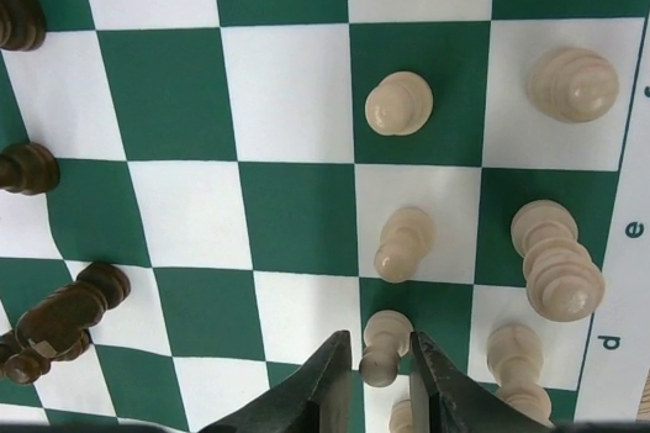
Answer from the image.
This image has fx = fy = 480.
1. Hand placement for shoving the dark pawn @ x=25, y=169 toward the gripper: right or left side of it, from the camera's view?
left
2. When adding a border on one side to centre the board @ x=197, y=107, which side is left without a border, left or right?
right
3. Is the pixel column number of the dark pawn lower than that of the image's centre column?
yes
